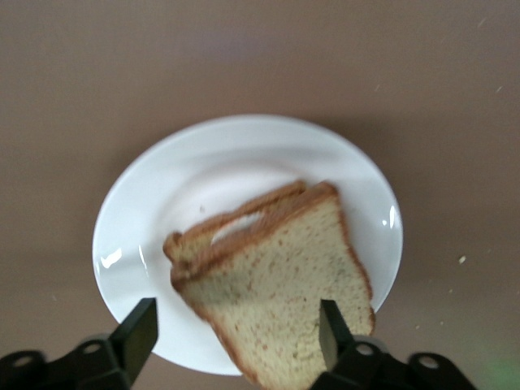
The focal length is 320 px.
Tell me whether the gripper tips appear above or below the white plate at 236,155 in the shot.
Below.
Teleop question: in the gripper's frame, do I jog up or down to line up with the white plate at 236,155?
Up.
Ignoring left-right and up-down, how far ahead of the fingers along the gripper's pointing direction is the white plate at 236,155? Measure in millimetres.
Roughly 58 millimetres.
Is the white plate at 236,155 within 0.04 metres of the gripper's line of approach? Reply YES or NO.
NO.
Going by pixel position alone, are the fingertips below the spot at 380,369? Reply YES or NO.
NO.
